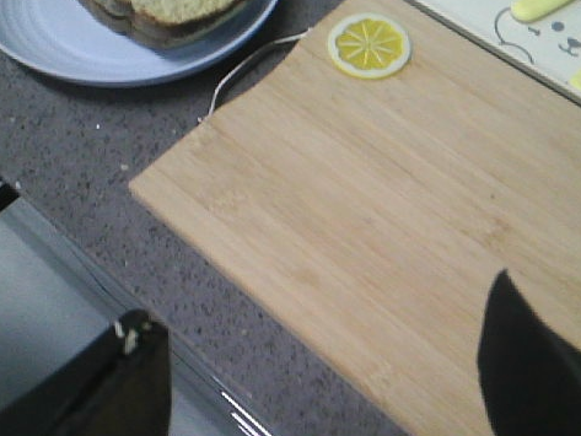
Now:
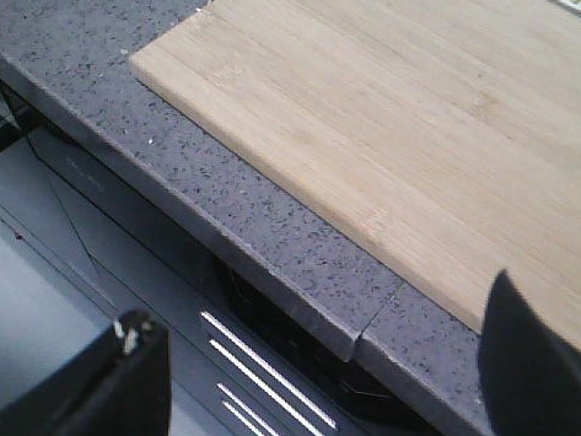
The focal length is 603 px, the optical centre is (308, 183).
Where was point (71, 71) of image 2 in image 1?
[70, 192]
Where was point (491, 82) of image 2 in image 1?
[504, 205]
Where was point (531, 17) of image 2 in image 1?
[549, 121]
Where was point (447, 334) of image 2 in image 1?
out of view
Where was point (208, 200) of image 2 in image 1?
[209, 343]
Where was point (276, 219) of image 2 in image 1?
[279, 363]
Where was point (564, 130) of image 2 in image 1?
[580, 263]
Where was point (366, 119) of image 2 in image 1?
[372, 253]
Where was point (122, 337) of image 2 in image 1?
on the gripper
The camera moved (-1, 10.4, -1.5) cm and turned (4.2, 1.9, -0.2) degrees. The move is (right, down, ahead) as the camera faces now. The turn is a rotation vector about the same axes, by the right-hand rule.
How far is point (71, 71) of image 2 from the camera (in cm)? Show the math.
In image 1: (70, 192)
Lens distortion: small
With the camera's turn undone = (70, 192) rotated by (-4.2, -1.9, 0.2) degrees = (46, 236)
Disparity in y = 236 - 71 = 165 px
Pixels from centre = 236 - 183 = 53 px
Depth = (focal length * move down - pixels from centre * move ahead) / disparity = (603 * 10.4 - 53 * (-1.5)) / 165 = (6271.2 - (-79.5)) / 165 = 6350.7 / 165 = 38.5 cm
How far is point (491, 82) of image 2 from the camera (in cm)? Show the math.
In image 1: (504, 205)
Lens distortion: small
With the camera's turn undone = (504, 205) rotated by (-4.2, -1.9, 0.2) degrees = (483, 250)
Disparity in y = 250 - 82 = 168 px
Pixels from centre = 250 - 183 = 67 px
Depth = (focal length * move down - pixels from centre * move ahead) / disparity = (603 * 10.4 - 67 * (-1.5)) / 168 = (6271.2 - (-100.5)) / 168 = 6371.7 / 168 = 37.9 cm
